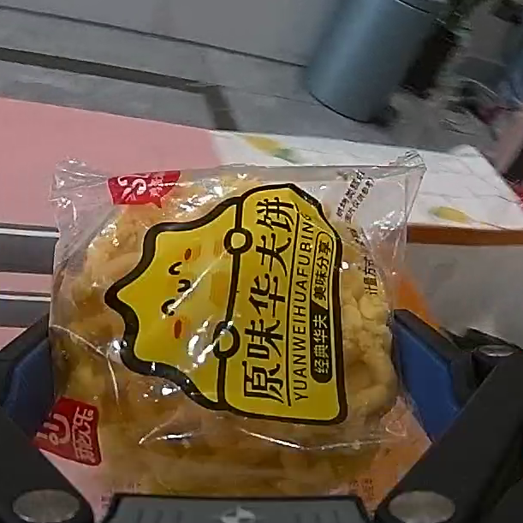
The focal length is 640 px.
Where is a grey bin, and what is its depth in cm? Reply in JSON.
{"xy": [388, 8], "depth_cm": 148.9}
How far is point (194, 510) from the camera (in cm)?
6.1
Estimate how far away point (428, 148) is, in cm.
171.0
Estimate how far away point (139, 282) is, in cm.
12.5
